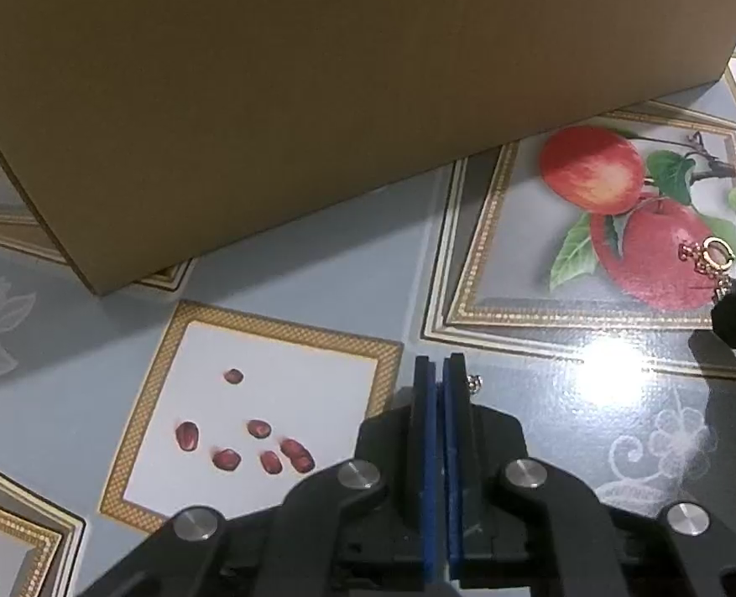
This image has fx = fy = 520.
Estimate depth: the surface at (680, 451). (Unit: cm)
11.6cm
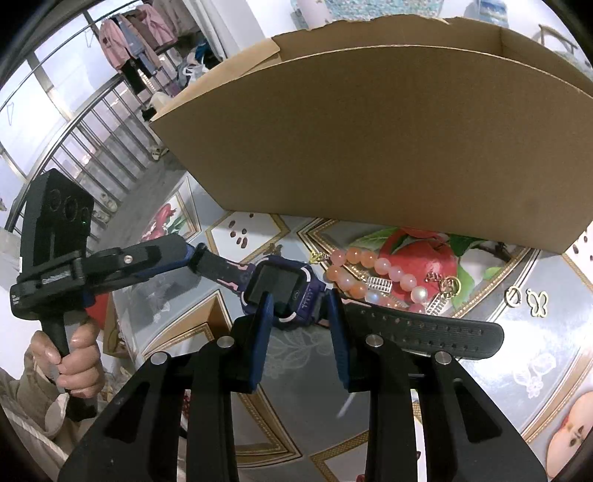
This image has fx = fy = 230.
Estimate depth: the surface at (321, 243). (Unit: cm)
15.8cm
